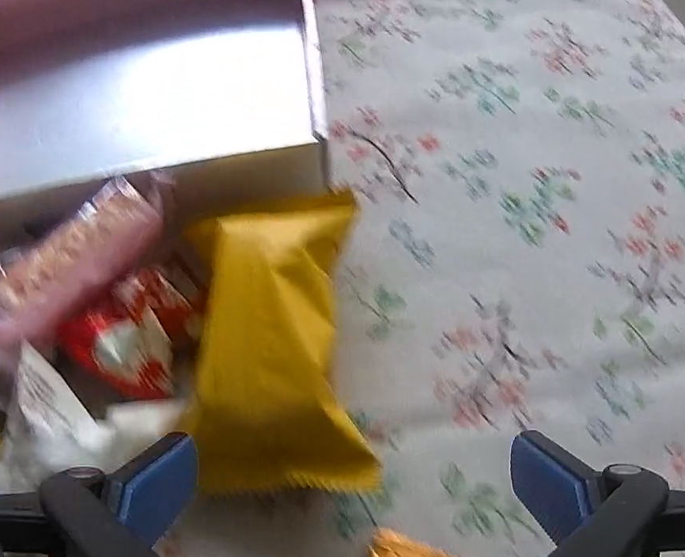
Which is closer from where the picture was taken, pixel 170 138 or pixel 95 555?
pixel 95 555

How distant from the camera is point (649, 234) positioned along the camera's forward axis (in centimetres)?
26.2

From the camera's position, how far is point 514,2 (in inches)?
13.83

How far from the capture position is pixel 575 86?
312 mm

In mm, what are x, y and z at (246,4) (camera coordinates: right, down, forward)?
(-62, -177, 347)

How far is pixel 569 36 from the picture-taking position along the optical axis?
0.335 metres

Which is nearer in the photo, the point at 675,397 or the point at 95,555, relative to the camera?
the point at 95,555

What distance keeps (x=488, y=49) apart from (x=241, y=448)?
0.872ft

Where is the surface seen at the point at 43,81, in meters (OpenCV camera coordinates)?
(-0.191, -0.127, 0.328)

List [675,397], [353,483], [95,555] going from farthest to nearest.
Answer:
[675,397], [353,483], [95,555]

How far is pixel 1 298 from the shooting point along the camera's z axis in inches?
7.51

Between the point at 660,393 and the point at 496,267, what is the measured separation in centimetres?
9.3

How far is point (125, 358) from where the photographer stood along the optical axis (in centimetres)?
20.3

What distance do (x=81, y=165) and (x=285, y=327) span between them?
6.73 inches

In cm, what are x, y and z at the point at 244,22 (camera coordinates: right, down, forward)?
(-6.1, -15.9, 33.8)

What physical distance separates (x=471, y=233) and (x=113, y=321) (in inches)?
6.23

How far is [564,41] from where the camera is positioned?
333mm

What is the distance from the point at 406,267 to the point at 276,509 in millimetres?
116

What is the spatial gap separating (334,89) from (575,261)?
0.155 meters

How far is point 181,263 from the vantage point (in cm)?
24.4

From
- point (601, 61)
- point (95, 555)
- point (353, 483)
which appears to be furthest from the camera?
point (601, 61)

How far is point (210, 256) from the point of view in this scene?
0.764 ft

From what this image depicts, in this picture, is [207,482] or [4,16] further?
[4,16]
